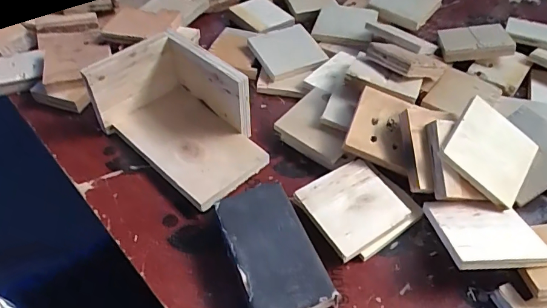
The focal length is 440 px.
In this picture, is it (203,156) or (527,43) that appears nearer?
(203,156)

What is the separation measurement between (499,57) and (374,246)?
0.354 meters

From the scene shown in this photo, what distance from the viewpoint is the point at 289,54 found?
623 millimetres

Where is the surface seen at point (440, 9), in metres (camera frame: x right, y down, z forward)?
(0.276, -0.238, 0.719)

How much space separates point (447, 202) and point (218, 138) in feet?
0.856

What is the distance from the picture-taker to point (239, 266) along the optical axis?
39.8 centimetres

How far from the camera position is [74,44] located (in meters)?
0.592

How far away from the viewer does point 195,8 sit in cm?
64.3

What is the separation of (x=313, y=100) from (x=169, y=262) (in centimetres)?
26.2

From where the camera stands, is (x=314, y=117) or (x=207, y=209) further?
(x=314, y=117)

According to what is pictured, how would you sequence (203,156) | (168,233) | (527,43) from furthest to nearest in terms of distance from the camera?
1. (527,43)
2. (203,156)
3. (168,233)

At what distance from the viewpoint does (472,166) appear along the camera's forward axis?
1.504 feet

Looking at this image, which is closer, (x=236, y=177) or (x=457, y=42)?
(x=236, y=177)

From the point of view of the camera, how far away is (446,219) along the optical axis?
43.8cm

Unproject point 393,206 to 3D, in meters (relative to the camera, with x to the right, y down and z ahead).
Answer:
(0.122, 0.053, 0.443)

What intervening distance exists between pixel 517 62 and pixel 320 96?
0.290 metres

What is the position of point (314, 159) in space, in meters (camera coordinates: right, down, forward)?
(0.049, 0.007, 0.515)

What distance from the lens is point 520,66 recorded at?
60.9 centimetres

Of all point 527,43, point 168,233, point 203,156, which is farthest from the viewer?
point 527,43

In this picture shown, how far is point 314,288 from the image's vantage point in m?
0.379

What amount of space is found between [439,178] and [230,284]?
239mm

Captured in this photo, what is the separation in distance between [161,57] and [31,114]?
0.185 metres

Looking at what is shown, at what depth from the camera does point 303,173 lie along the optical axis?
0.506m
